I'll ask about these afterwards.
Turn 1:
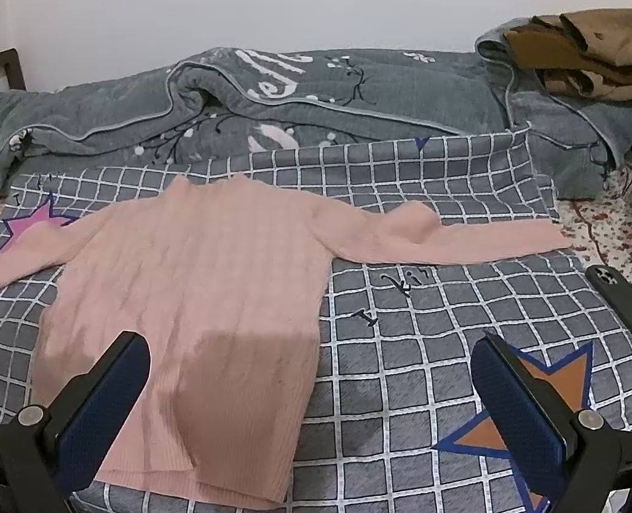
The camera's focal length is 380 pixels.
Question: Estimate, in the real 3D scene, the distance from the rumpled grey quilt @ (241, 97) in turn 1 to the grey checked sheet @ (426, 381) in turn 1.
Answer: about 57.8 cm

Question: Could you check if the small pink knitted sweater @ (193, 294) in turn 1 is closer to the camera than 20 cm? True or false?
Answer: false

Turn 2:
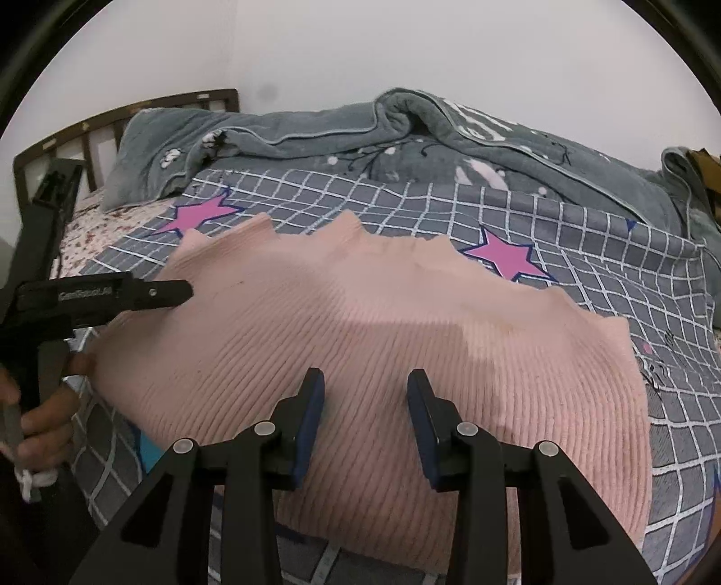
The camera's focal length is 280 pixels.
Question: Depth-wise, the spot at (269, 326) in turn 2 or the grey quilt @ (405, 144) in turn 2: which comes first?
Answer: the spot at (269, 326) in turn 2

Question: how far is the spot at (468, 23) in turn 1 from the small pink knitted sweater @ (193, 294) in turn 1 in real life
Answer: about 94.8 cm

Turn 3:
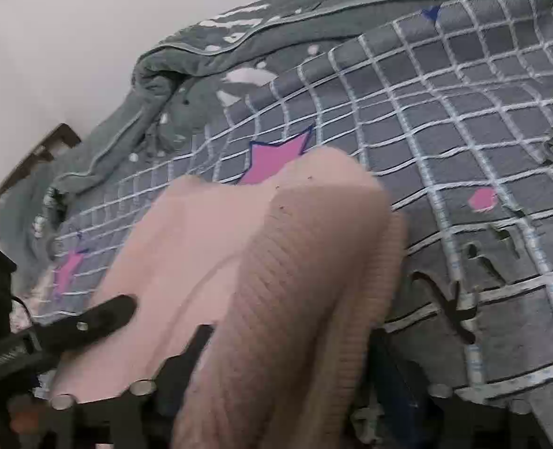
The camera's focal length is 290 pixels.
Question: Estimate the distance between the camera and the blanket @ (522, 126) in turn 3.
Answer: about 15.1 cm

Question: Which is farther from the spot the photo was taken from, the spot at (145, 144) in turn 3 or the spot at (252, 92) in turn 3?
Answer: the spot at (145, 144) in turn 3

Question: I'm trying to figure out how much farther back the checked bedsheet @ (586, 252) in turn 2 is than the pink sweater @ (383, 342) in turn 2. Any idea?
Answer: about 17.6 cm

